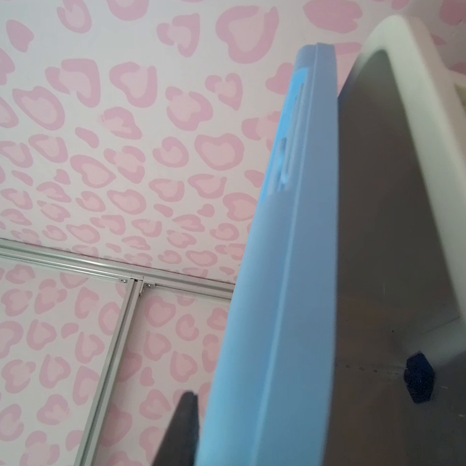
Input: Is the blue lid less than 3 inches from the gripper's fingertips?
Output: Yep
